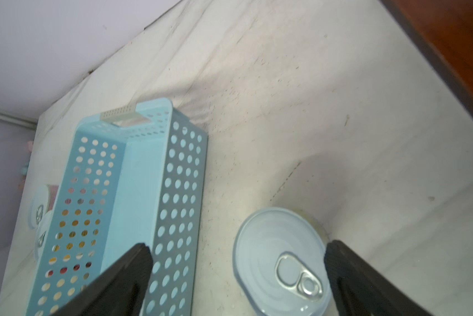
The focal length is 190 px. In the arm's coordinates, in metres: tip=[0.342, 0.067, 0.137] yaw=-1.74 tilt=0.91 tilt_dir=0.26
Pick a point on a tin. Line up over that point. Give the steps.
Tin: pixel (275, 236)
Going straight down, the gripper lands at: (274, 239)
Error right in the image ≈ 0.001 m
Error up in the image ≈ 0.002 m
Image right, in the arm's axes = (cos(yaw), sin(yaw)) = (cos(-1.74), sin(-1.74)) = (-0.168, -0.986)
Image up, in the arm's axes = (-sin(yaw), cos(yaw)) = (0.986, -0.168)
Move = error right × image right + error up × image up = 0.001 × (-0.168, -0.986) + 0.002 × (0.986, -0.168) = (0.002, -0.001) m
New position = tip + move = (0.342, 0.067) + (0.002, -0.001) = (0.344, 0.066) m
Distance to move = √(0.002² + (-0.001)²) = 0.002 m
Already lined up (within 0.02 m)? 0.002 < 0.02, so yes
